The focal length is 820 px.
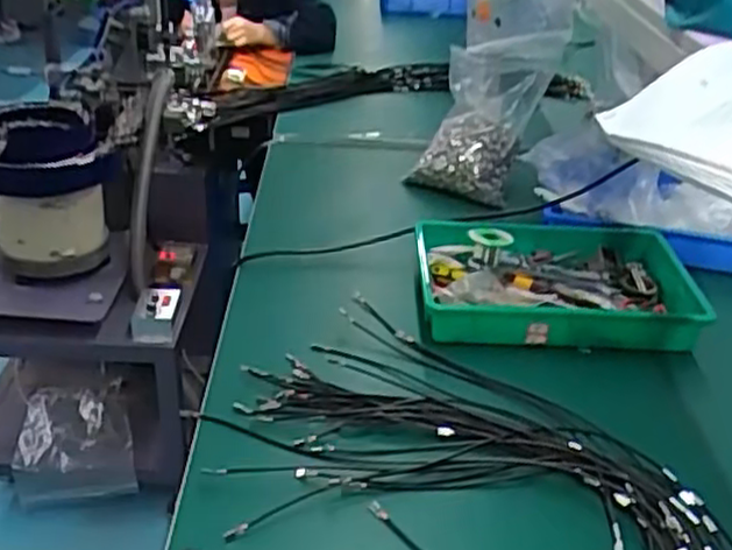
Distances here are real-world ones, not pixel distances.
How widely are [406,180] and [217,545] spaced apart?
75.2cm

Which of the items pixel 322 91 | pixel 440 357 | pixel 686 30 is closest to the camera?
pixel 686 30

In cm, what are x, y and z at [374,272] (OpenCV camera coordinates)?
(1.2, -0.4, 120.9)

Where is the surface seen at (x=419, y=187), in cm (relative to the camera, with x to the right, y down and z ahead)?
(8.8, -14.4, 135.7)

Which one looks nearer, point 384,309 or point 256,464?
point 256,464

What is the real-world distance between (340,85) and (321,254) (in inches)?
20.76

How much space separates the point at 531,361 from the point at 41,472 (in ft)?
3.597

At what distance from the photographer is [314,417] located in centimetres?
90.0

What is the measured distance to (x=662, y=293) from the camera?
1.114 metres

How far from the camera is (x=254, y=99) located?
5.120ft

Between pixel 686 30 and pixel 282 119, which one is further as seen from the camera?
pixel 282 119

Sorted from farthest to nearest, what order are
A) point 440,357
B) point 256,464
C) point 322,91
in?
point 322,91
point 440,357
point 256,464

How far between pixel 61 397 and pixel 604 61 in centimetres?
128.2

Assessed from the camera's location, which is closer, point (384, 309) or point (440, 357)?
point (440, 357)

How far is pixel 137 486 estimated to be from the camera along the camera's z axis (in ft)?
5.309

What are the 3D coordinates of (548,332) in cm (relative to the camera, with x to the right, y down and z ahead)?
(22.6, 7.1, 102.4)

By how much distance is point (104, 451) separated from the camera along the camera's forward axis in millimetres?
1647

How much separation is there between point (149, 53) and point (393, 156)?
23.76 inches

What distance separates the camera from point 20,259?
4.848ft

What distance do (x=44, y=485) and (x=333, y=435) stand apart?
1.033m

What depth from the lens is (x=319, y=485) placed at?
82.2 cm

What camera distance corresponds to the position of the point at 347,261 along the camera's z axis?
3.972ft

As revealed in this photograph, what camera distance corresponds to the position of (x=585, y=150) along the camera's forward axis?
4.311 feet
